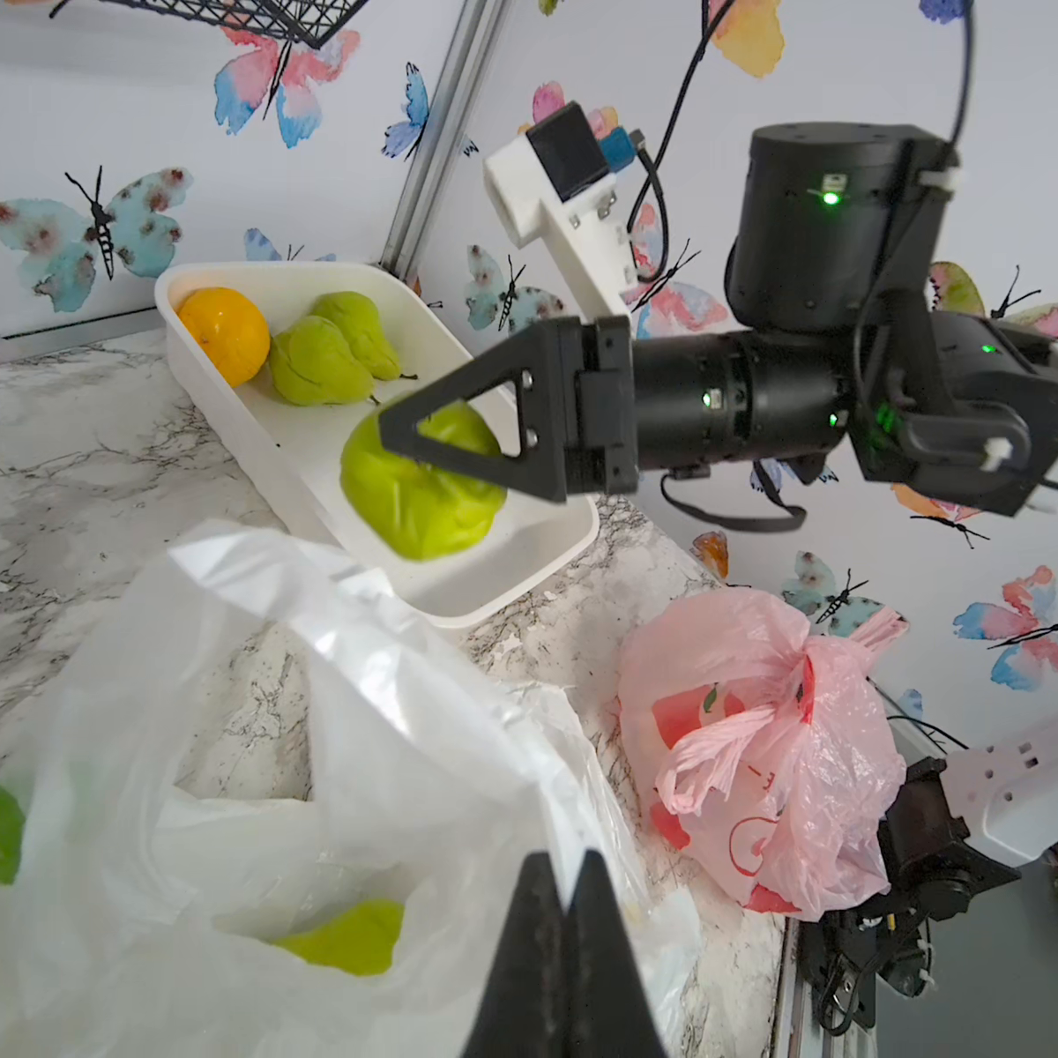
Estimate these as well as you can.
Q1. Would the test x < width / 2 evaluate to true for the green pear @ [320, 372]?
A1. yes

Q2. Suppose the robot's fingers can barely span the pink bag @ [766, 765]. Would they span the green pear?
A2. yes

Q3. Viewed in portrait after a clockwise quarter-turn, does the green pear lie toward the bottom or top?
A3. top

